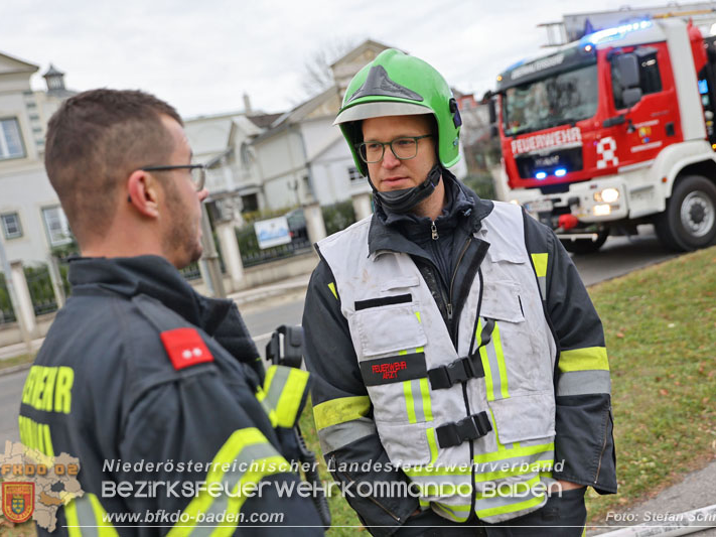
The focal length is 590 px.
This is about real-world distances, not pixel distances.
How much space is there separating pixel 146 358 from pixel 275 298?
14187 millimetres

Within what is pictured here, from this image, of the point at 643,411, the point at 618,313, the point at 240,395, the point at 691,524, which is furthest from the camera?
the point at 618,313

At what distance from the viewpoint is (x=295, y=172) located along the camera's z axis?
3259 cm

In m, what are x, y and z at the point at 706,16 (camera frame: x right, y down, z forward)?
(6.13, -4.43, 10.24)

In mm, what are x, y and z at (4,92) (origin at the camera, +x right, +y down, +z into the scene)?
(-14324, -7149, 24472)

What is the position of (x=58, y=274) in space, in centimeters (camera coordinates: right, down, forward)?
(-652, 13, 1314)

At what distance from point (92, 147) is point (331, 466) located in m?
1.21

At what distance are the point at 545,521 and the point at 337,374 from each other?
2.51 ft

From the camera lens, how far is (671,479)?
3333 mm

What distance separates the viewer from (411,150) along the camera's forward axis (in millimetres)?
2081

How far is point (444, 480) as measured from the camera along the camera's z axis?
1.75 meters

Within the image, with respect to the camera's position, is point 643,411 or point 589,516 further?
point 643,411

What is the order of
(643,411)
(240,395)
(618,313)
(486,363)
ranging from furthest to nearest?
1. (618,313)
2. (643,411)
3. (486,363)
4. (240,395)

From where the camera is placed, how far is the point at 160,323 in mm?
1158

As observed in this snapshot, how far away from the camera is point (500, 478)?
173 centimetres

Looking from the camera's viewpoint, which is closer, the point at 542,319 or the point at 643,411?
the point at 542,319

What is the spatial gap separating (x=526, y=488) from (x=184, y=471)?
1087mm

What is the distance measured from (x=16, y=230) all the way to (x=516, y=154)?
75.3ft

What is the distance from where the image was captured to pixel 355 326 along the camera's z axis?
1.85 m

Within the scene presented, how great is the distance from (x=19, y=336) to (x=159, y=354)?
54.6 feet

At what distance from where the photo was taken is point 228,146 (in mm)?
41634

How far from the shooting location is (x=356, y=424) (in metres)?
1.85
